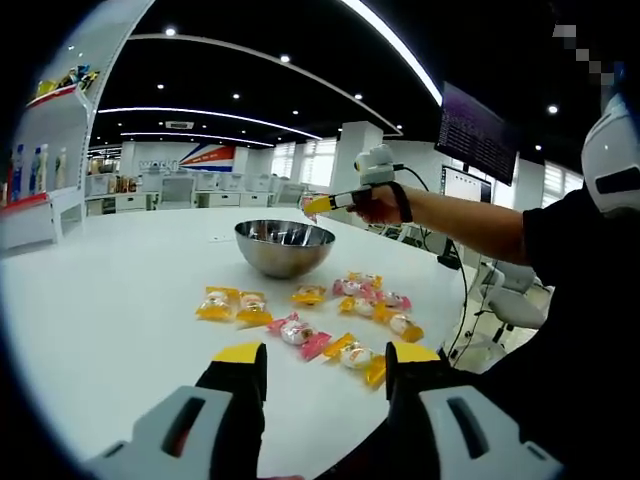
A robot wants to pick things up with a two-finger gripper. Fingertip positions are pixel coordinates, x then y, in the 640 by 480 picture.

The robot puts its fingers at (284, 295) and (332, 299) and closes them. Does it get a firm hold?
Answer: Yes

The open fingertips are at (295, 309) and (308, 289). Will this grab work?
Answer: Yes

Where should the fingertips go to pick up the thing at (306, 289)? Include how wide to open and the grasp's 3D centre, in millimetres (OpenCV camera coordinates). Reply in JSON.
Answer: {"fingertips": [[292, 293], [327, 300]], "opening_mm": 60, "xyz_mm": [-28, 90, 343]}

